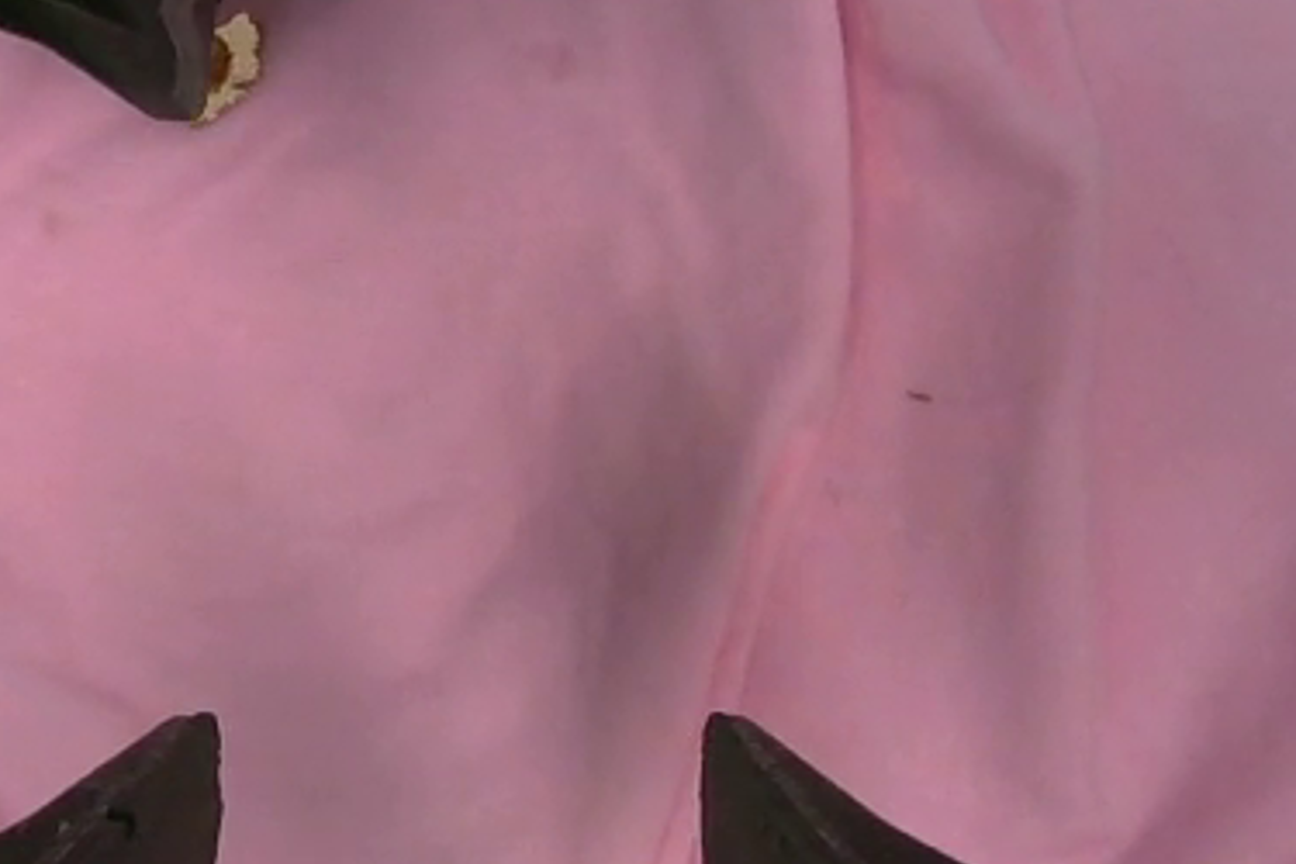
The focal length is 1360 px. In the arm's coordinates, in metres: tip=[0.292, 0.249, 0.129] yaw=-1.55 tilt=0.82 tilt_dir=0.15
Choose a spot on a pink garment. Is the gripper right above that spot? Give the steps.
Pink garment: pixel (938, 295)
Spot straight below the gripper: (540, 637)
Gap right in the picture ~ 0.070 m
Gap up in the picture ~ 0.062 m
Picture right, in the arm's axes = (cos(yaw), sin(yaw)) = (cos(-1.55), sin(-1.55)) = (0.021, -1.000)
Picture up, in the arm's axes = (-sin(yaw), cos(yaw)) = (1.000, 0.021)
Move = gap right * picture right + gap up * picture up = 0.070 * (0.021, -1.000) + 0.062 * (1.000, 0.021) = (0.063, -0.069) m
Goal = tip + move = (0.292, 0.249) + (0.063, -0.069) = (0.355, 0.180) m
Distance to move = sqrt(0.063**2 + (-0.069)**2) = 0.093 m
Lined up (within 0.02 m)? 0.093 >= 0.02, so no
